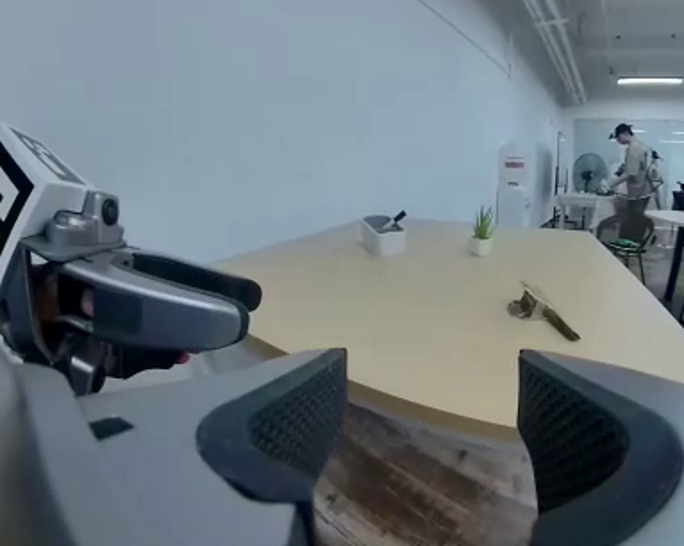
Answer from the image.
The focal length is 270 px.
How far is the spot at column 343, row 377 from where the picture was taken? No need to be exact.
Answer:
I'd estimate 11 cm.
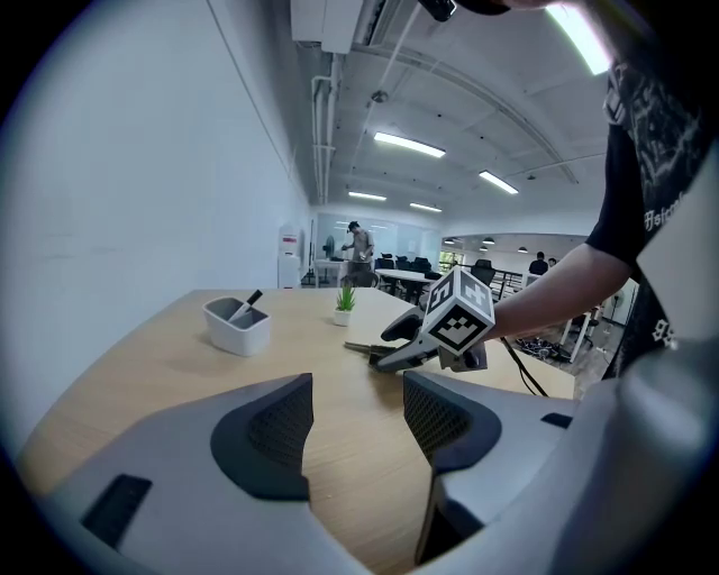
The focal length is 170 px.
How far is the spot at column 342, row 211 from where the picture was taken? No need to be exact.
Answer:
I'd estimate 522 cm.
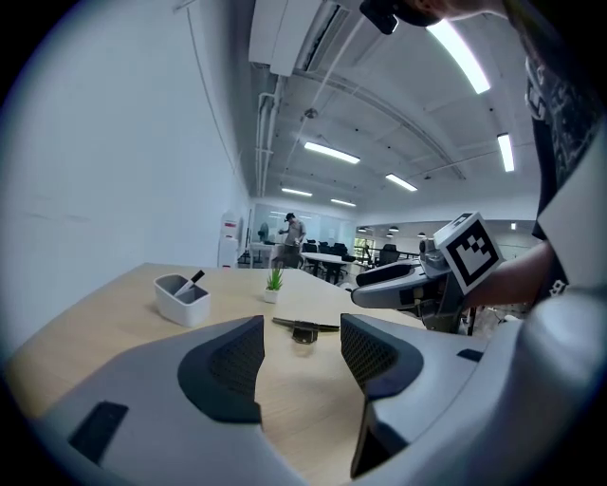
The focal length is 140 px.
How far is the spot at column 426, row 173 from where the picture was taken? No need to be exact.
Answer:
I'd estimate 339 cm.
